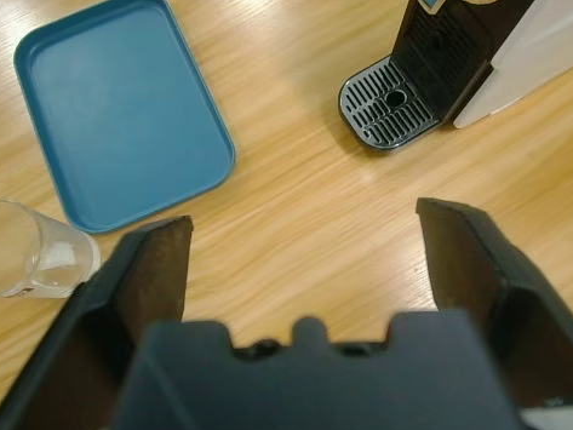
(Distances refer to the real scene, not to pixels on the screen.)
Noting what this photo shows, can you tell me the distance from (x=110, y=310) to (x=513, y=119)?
41.2cm

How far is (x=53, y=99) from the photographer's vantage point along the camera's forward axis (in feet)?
1.274

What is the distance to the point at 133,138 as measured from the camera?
0.374 m

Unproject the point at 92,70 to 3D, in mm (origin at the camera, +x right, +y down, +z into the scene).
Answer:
(-201, -149, 395)

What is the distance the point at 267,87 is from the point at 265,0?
0.343 feet

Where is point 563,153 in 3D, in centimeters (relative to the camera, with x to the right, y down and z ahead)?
(27.8, -6.2, 35.4)

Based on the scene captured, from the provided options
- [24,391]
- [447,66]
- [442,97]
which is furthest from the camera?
[442,97]

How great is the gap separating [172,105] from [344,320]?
0.274 metres

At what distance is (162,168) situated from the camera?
0.364 meters

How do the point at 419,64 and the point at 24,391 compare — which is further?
the point at 419,64

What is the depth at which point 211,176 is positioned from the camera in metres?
0.361

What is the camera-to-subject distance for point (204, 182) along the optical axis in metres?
0.359

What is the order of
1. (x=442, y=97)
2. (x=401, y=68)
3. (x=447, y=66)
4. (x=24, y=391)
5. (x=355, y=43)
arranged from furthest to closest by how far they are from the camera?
(x=355, y=43) > (x=401, y=68) > (x=442, y=97) > (x=447, y=66) > (x=24, y=391)

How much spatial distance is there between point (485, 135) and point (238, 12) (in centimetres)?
29.0

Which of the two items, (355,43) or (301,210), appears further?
(355,43)

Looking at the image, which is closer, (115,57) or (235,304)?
(235,304)

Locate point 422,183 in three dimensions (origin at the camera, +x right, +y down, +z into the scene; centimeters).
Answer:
(13.4, -3.1, 35.2)

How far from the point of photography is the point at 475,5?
0.242 metres

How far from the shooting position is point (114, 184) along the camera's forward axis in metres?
0.362

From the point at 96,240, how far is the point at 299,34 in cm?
29.5

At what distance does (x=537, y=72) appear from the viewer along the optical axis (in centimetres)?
31.9

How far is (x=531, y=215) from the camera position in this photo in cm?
34.0

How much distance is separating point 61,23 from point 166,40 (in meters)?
0.111
